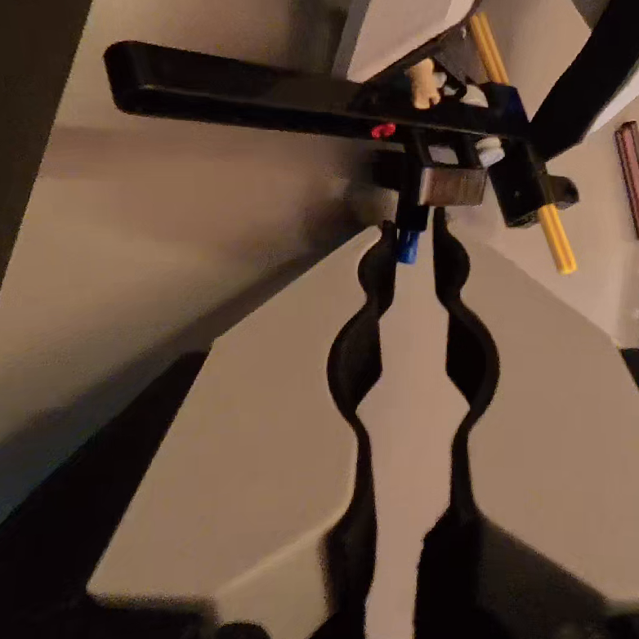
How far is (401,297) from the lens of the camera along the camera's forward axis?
0.160 meters

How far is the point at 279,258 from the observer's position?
141mm

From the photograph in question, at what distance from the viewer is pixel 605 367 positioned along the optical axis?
8.7cm

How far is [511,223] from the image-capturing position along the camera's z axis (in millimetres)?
159

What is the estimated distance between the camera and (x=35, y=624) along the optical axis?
0.219ft

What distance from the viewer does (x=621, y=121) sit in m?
0.207

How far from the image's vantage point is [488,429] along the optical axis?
0.080m

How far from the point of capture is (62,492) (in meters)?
0.079

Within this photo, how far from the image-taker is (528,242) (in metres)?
0.186
